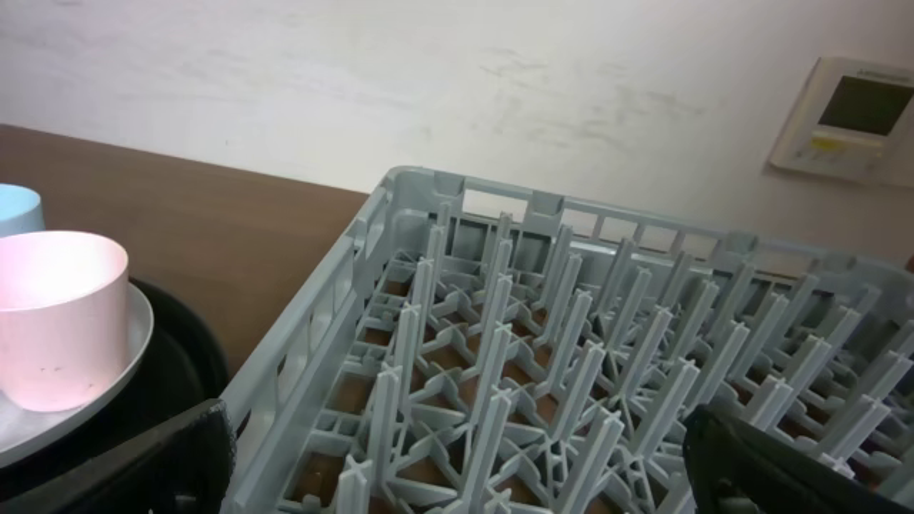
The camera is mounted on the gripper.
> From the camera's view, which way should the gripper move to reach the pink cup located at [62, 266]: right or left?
left
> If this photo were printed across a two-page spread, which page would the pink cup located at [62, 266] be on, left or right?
left
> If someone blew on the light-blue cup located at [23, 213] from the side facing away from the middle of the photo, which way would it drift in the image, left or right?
right
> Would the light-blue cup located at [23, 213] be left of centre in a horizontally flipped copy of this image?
no
